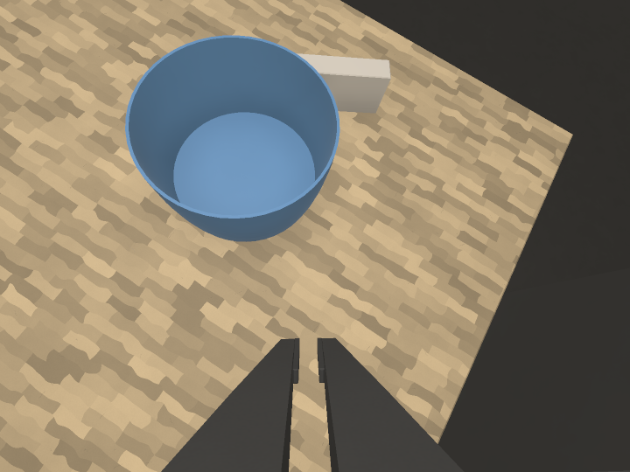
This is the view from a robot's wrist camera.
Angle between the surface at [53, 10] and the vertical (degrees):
90
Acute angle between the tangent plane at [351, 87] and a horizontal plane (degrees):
90
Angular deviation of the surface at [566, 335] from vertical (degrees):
0
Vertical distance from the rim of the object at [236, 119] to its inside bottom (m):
0.085
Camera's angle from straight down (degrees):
17
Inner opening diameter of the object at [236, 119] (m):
0.148
